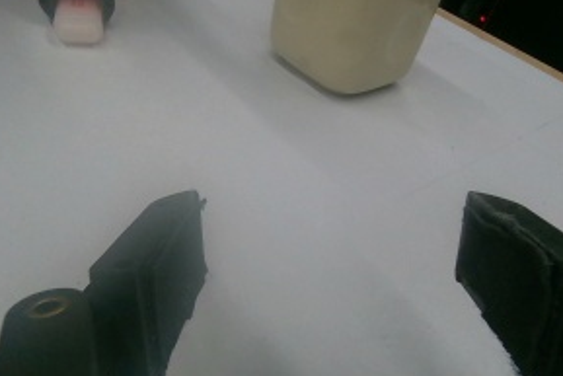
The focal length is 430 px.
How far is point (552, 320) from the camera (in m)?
0.071
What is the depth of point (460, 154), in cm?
24.9
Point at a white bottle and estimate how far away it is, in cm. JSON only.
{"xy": [351, 18], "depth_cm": 22.7}
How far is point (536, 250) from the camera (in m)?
0.074
